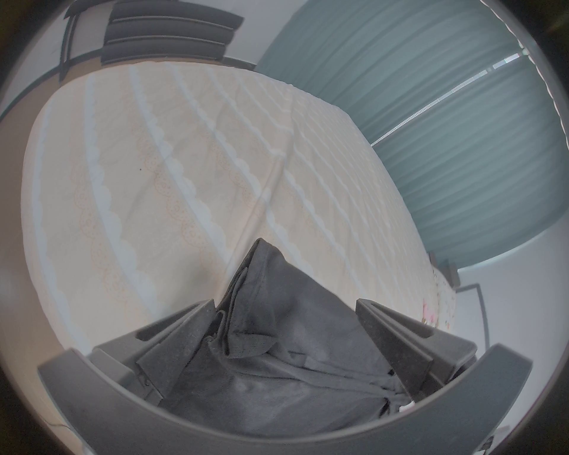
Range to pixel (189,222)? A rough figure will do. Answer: 13 cm
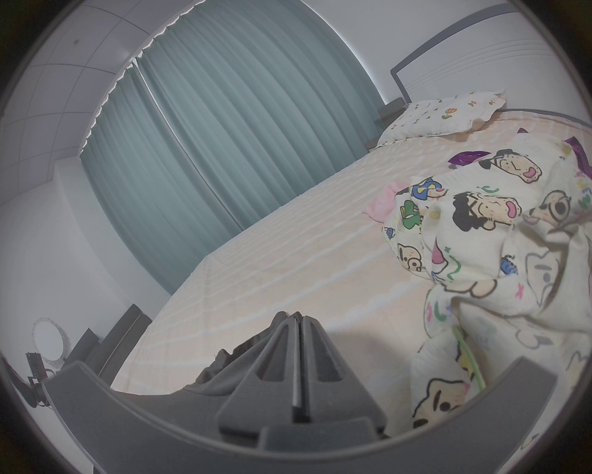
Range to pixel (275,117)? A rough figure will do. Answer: 111 cm
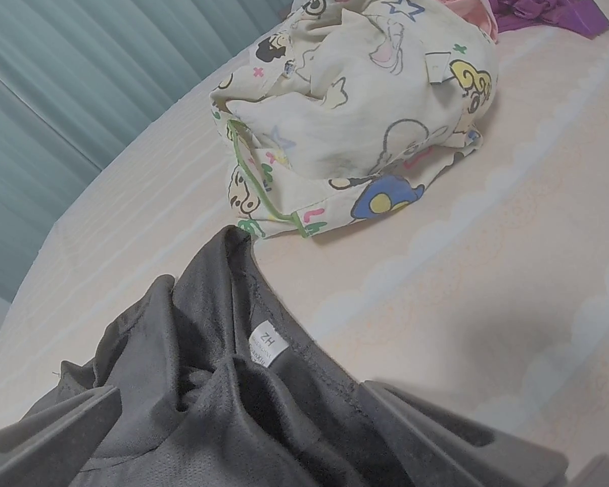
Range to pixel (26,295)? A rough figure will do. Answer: 45 cm
